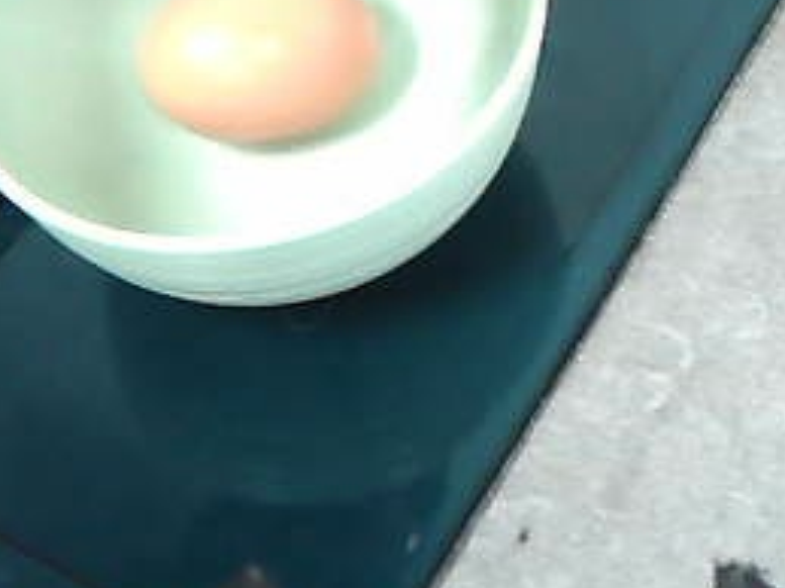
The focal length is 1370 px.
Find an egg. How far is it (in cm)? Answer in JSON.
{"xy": [262, 50], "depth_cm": 33.1}
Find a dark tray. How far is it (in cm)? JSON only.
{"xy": [74, 441], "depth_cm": 31.6}
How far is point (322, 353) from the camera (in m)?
0.32
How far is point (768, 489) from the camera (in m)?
0.30
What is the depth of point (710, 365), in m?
0.32
